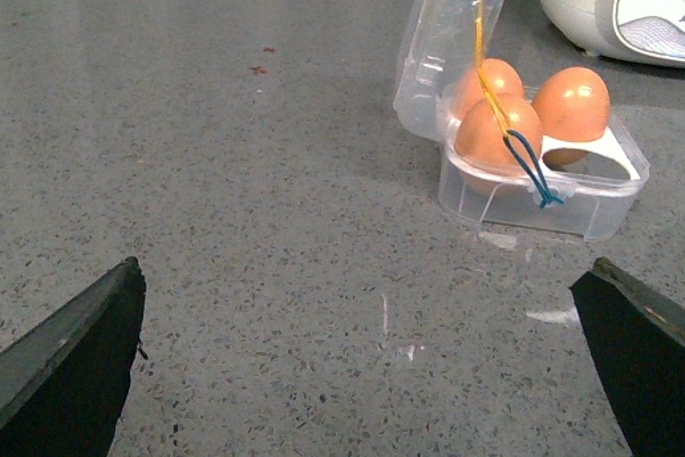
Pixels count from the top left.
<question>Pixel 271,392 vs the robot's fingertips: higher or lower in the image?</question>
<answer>Pixel 271,392 is lower in the image.</answer>
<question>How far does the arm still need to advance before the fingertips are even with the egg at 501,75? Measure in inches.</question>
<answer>About 7.9 in, forward only.</answer>
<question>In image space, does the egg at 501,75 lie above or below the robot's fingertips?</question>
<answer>In the photo, the egg at 501,75 is above the robot's fingertips.</answer>
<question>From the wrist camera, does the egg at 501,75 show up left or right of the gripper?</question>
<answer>Right, I think.</answer>
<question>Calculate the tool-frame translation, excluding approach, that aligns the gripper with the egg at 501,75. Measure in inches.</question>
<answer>Move the gripper 3.8 in to the right and 1.3 in down.</answer>
